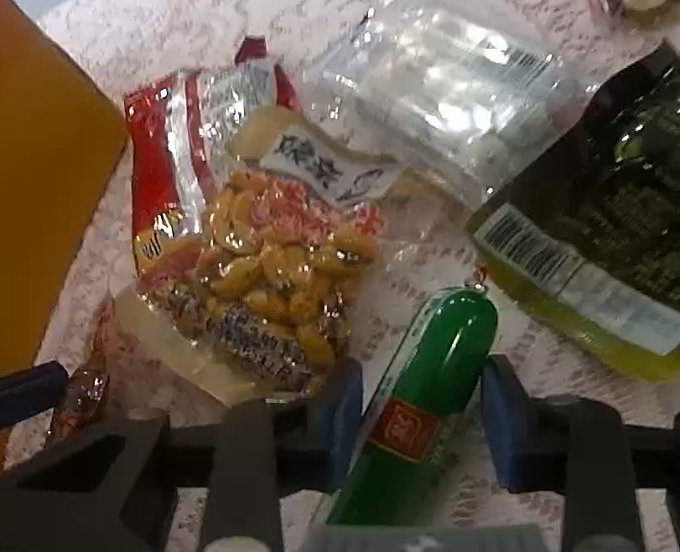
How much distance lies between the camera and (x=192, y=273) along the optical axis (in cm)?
21.4

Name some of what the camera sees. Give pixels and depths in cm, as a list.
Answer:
- green sausage stick (424, 397): 13.1 cm

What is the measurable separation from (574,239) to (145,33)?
316mm

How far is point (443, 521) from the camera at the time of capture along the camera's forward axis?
0.159 metres

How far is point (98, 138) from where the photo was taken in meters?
0.296

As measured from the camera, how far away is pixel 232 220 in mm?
203

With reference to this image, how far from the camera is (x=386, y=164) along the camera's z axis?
0.705 feet

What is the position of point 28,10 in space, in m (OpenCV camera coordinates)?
(-0.956, -0.757, 1.590)

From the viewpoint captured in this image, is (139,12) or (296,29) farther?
(139,12)

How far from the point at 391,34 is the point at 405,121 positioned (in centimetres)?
4.8

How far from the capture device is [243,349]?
194 mm

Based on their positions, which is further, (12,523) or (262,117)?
(262,117)

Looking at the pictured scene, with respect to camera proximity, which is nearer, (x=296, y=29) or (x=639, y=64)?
(x=639, y=64)

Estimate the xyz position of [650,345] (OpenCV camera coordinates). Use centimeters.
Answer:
(7.8, 1.9, 14.6)

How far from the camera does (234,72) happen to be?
0.836 ft

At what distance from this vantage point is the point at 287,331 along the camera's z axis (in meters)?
0.190

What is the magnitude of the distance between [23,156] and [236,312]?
0.469 ft

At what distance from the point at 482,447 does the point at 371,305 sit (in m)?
0.059
